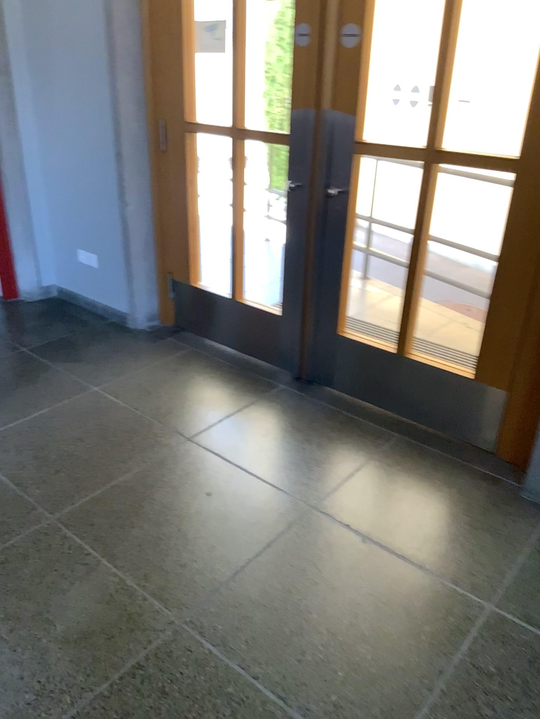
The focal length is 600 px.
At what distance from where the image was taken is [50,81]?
354cm

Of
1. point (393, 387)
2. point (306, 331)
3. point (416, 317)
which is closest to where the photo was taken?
point (393, 387)

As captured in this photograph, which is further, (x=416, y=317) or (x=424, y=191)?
(x=416, y=317)

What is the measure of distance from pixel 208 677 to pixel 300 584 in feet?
1.39

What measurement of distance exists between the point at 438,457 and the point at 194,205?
1.87 m

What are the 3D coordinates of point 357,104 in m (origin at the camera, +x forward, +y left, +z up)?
(2.55, -0.38, 1.06)

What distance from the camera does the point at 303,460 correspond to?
8.40ft

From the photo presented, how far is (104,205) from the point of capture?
3564 mm

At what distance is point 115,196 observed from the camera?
3.43 meters

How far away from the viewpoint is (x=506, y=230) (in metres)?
2.28

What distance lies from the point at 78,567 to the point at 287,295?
5.46 ft

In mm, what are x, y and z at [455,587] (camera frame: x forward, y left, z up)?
(1946, -606, -764)

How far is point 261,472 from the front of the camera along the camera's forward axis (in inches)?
97.4

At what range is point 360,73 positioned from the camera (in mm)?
2494

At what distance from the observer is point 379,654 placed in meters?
1.72

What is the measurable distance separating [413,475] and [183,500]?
0.95 metres

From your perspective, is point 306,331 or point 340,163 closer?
point 340,163

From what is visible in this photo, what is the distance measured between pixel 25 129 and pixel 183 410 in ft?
7.39

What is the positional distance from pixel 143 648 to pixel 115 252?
245cm

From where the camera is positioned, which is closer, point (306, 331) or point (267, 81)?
point (267, 81)

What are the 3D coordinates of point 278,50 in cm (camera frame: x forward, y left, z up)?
(266, -4, 134)

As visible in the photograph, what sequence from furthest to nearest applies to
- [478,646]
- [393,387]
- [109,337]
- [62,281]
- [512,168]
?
[62,281] > [109,337] > [393,387] > [512,168] > [478,646]

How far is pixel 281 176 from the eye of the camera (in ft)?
9.45
